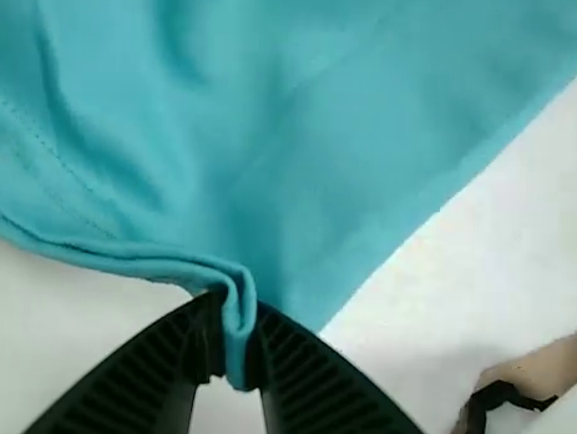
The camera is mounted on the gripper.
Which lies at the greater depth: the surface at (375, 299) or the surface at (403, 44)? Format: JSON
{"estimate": "surface at (375, 299)"}
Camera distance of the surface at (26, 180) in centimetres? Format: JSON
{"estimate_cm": 15.1}
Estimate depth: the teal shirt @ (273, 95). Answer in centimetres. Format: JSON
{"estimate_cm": 16.3}
